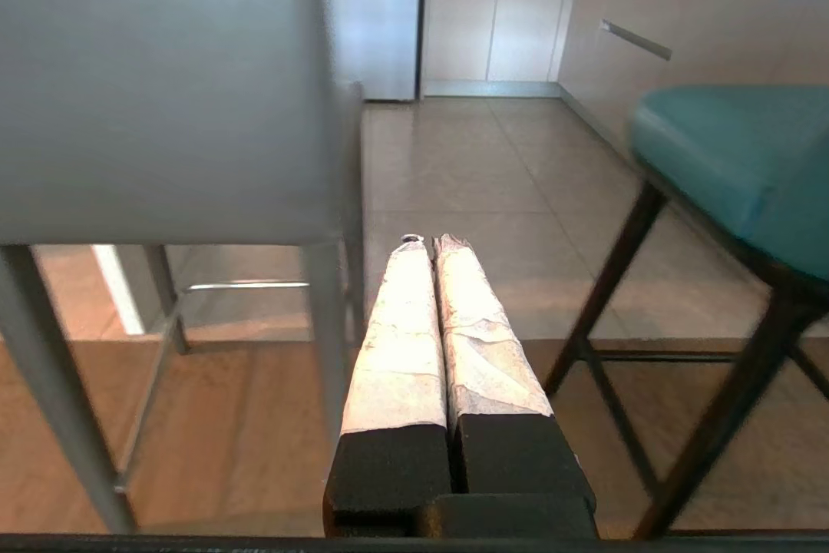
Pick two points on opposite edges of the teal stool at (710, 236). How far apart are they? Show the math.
Actual span ≈ 47.9 cm
Endpoints: (710, 86), (710, 469)
Apparent span = 469 − 86 = 383 px
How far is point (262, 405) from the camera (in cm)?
100.0
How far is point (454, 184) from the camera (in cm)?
181.0
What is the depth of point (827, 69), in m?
1.035
